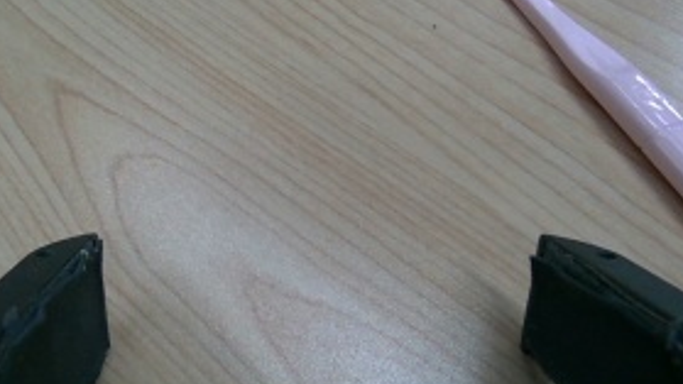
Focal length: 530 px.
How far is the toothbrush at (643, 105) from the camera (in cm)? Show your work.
True size ≈ 1.3 cm
Endpoints: (621, 126), (660, 91)
Size in pixels = √((660 − 621)² + (126 − 91)²) = 52 px
Distance from the camera = focal length × true size ÷ size in pixels = 530 × 1.3 ÷ 52 = 13.2 cm
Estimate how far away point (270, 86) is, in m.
0.135
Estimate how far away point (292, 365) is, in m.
0.101
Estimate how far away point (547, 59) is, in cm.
13.9
